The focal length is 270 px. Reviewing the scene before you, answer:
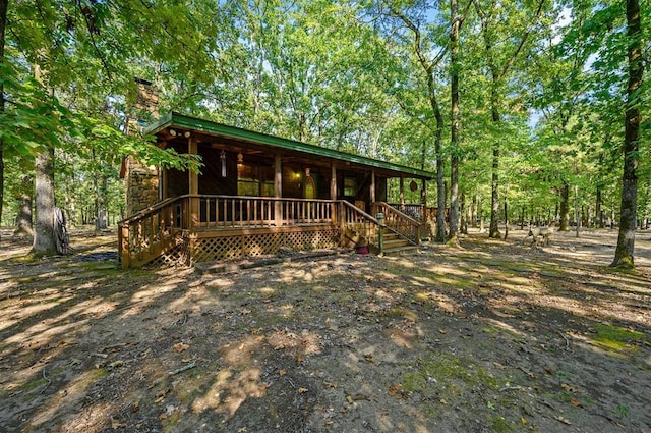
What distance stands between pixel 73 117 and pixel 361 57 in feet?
53.1

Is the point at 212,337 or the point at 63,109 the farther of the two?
the point at 212,337

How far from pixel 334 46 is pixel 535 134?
1478 centimetres

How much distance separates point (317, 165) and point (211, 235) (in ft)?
22.5

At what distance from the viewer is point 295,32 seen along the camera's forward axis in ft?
69.5

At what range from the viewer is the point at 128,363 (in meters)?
3.12

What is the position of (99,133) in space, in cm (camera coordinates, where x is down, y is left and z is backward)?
(-104, 285, -345)

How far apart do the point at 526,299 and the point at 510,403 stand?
3631 millimetres

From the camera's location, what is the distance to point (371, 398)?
8.41 ft

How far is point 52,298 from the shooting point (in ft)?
17.3

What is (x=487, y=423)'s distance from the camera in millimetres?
2305

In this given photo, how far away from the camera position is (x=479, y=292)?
574cm

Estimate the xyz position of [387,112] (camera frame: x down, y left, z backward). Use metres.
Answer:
(-10.37, -6.15, -27.44)

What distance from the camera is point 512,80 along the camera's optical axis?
19.2 meters

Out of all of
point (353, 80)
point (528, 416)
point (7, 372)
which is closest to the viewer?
point (528, 416)

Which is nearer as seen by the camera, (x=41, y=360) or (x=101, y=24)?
(x=41, y=360)

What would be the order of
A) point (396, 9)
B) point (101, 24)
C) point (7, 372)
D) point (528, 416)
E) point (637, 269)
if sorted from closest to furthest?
point (528, 416) < point (7, 372) < point (101, 24) < point (637, 269) < point (396, 9)

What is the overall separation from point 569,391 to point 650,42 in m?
10.5

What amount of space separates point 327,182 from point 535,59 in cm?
1242

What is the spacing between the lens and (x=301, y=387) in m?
2.71

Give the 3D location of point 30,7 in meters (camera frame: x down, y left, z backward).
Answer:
(-2.71, 3.84, -3.57)

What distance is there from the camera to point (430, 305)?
16.4 ft

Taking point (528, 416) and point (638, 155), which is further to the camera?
point (638, 155)
